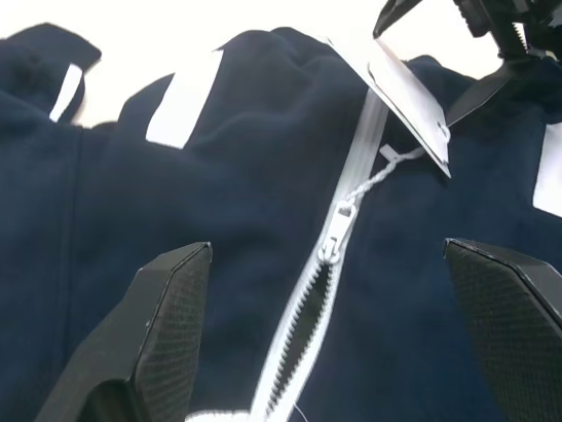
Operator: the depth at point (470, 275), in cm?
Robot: 8.9 cm.
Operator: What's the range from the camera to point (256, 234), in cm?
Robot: 20.4 cm.
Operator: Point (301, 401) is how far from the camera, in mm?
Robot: 153 mm.
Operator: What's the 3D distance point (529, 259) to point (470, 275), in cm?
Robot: 1.4 cm.
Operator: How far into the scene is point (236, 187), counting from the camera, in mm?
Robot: 220 mm.
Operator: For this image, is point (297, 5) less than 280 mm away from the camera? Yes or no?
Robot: No.
